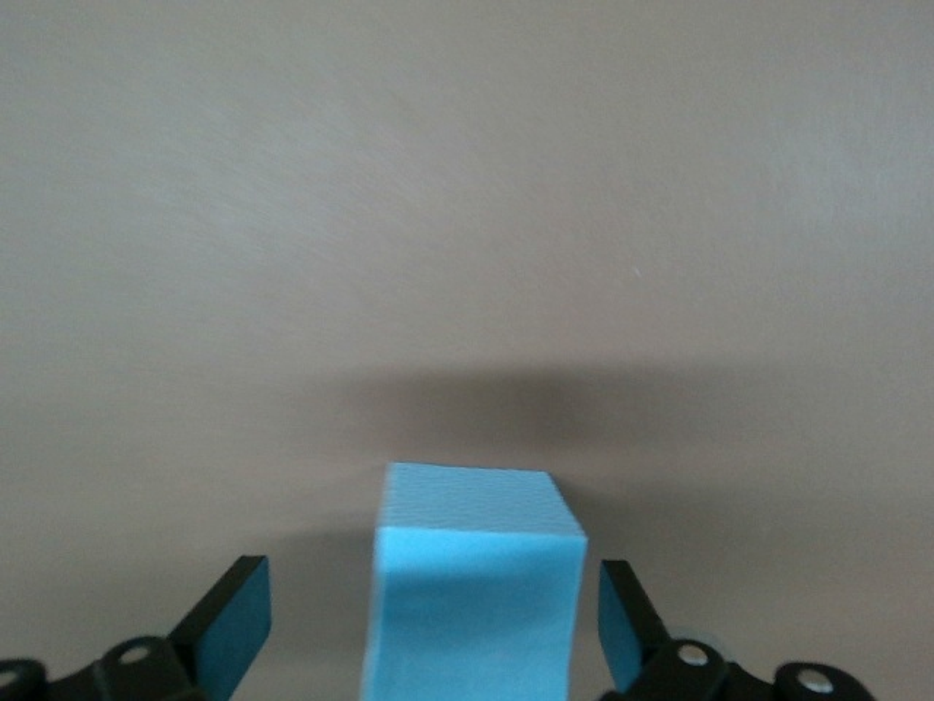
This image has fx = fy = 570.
### Where's the light sky-blue matte cube at x=470, y=586 relative to the claw, left or right? Tell me briefly.
That's right.

### Please report the distance between the lens and the light sky-blue matte cube at x=470, y=586. [meters] A rough figure will do. Tell me briefly.
About 0.15 m from the camera.

